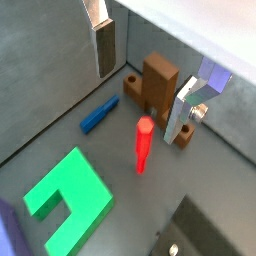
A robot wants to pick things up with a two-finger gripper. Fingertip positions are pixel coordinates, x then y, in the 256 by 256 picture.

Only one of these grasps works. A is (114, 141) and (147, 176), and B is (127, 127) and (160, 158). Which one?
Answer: B

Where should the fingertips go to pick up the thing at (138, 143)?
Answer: [[129, 138], [157, 144]]

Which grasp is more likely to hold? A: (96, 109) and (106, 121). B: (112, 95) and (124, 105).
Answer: A

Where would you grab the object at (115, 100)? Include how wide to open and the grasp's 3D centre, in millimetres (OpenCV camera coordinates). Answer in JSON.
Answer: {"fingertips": [[100, 102], [103, 130]], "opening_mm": 65, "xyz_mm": [-52, -22, 353]}

